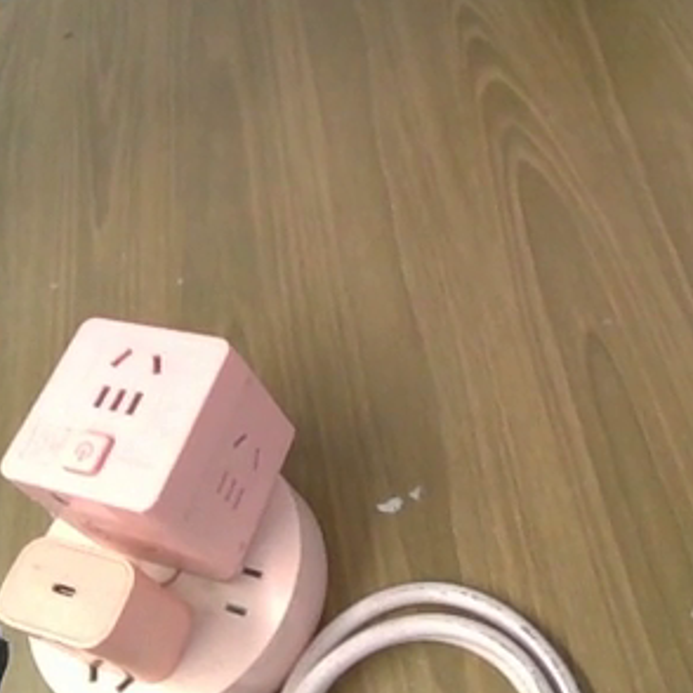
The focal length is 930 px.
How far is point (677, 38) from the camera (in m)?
0.446
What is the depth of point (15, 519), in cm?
37.4
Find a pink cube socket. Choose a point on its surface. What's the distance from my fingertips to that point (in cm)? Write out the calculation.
Where the fingertips would meet: at (425, 601), depth: about 9.6 cm
Pink cube socket: at (152, 444), depth: about 27.1 cm
Ahead = object depth - fingertip depth = 27.1 - 9.6 = 17.5 cm
Right of the fingertips: about -8.0 cm
Down from the fingertips: about 1.4 cm
Distance = sqrt(ahead^2 + right^2 + down^2) = sqrt(17.5^2 + (-8.0)^2 + 1.4^2) = 19.3 cm
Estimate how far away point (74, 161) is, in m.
0.497
